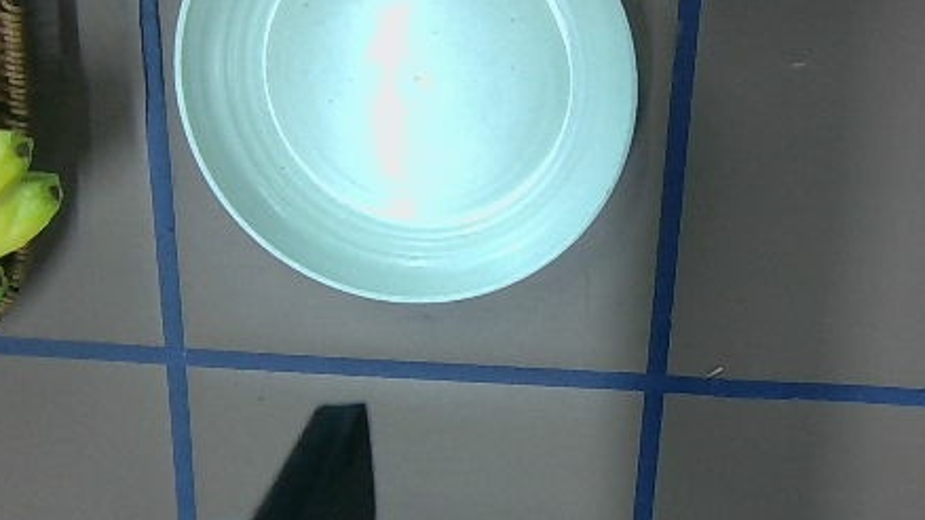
What's the z-distance of the plate near x=406, y=56 from the camera?
A: 0.236 m
B: 0.788 m
C: 0.129 m
D: 0.431 m
D: 0.431 m
The plate near x=406, y=56: lateral and vertical shift needed to align the TCP?
A: 0.100 m to the left; 0.035 m down
B: 0.100 m to the right; 0.035 m up
C: 0.100 m to the left; 0.035 m up
D: 0.100 m to the right; 0.035 m down
C: 0.100 m to the left; 0.035 m up
